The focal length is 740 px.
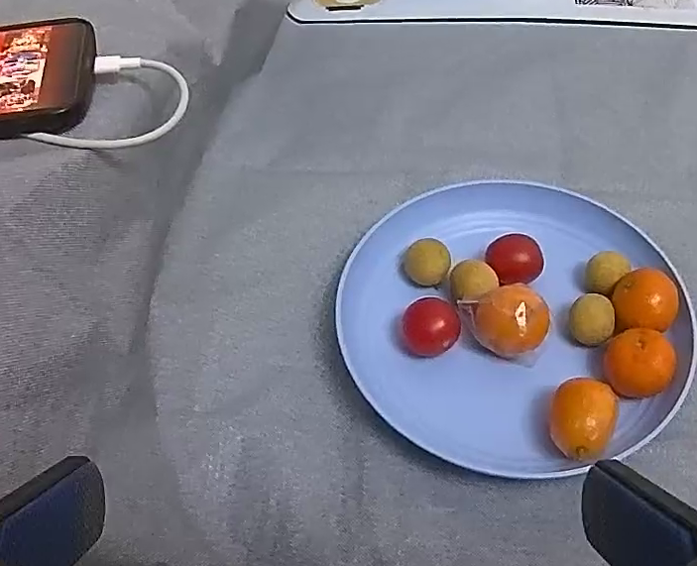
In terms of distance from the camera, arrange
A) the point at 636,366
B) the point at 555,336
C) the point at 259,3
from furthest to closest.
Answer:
1. the point at 259,3
2. the point at 555,336
3. the point at 636,366

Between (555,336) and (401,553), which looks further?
(555,336)

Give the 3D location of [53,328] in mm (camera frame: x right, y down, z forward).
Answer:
(-120, 18, 281)

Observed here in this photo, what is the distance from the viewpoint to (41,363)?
272 millimetres

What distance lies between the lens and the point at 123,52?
1.163 ft

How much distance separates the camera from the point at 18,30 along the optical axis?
0.333m

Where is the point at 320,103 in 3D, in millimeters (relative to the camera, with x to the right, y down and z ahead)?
(-21, -133, 536)

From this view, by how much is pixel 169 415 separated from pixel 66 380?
0.084 m

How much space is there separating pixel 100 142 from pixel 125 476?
149 mm

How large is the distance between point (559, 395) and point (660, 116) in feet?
0.920

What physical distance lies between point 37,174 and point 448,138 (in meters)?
0.304

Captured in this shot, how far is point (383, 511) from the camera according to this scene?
341 millimetres

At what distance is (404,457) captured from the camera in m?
0.357

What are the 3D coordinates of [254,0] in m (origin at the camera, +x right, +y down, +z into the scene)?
(-0.065, -0.197, 0.484)

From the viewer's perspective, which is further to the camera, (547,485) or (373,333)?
(373,333)

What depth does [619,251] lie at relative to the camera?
0.420 metres

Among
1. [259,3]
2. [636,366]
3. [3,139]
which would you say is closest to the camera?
[3,139]

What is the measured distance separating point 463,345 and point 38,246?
0.745 feet

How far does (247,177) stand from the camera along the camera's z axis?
478 mm

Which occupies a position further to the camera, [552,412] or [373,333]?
[373,333]

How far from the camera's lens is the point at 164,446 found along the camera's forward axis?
354 millimetres

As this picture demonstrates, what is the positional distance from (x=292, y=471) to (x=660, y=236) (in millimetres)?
274

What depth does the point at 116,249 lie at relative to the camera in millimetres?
332
